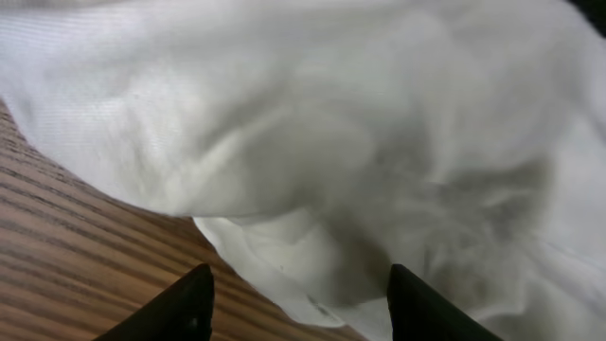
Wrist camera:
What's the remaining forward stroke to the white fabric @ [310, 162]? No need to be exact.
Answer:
Around 0.01 metres.
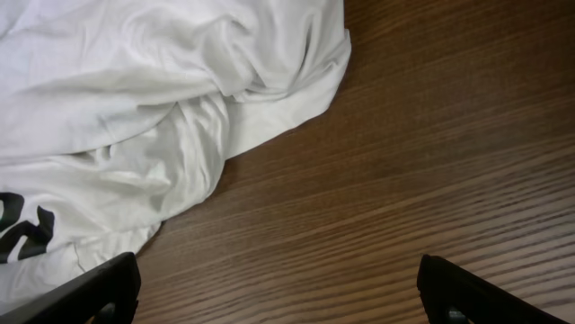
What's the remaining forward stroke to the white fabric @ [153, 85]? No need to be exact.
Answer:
Around 0.16 metres.
